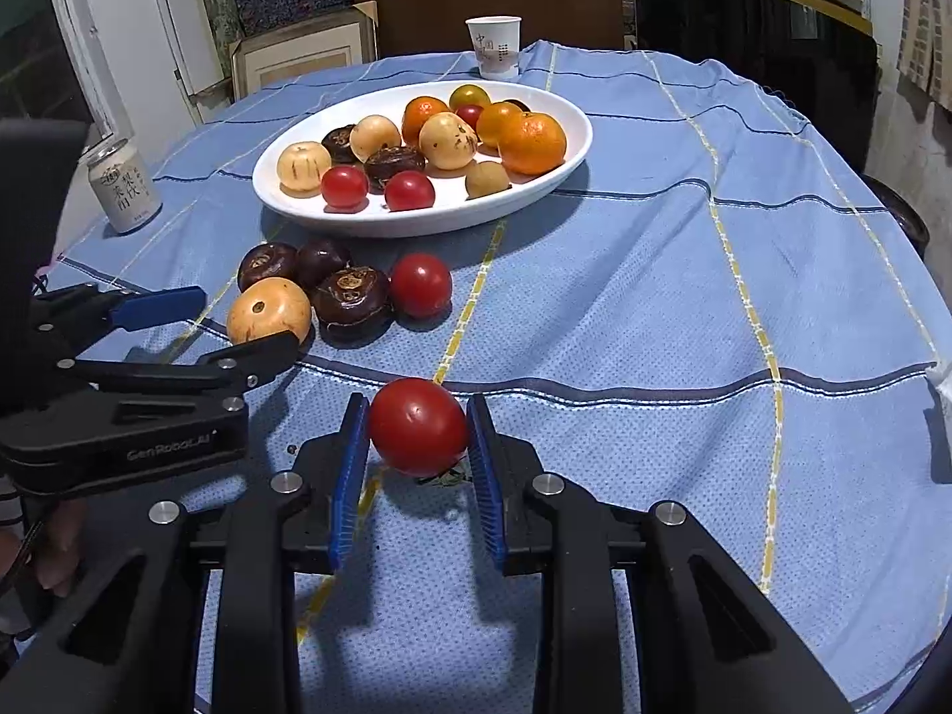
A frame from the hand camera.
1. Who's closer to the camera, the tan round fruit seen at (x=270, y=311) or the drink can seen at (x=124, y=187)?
Should be the tan round fruit.
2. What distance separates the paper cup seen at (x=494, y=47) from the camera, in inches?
I'd estimate 17.7 inches.
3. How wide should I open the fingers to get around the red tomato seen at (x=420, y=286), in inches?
It's about 1.1 inches across.
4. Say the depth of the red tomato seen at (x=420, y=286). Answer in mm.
It's about 187 millimetres away.
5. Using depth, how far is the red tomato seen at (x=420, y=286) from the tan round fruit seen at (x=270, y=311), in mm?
Roughly 72 millimetres.
